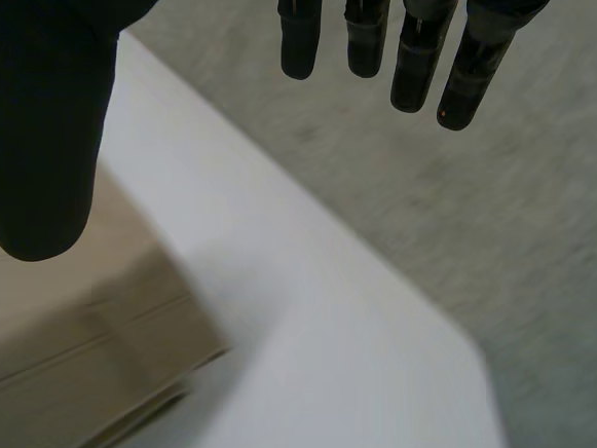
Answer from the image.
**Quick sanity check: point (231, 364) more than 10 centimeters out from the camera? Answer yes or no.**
yes

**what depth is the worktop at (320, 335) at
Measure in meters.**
0.387 meters

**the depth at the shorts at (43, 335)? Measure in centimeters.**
21.4 centimeters

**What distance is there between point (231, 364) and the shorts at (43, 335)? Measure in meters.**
0.124 meters

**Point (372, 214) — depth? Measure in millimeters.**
663 millimeters

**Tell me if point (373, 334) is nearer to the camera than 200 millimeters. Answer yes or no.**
no

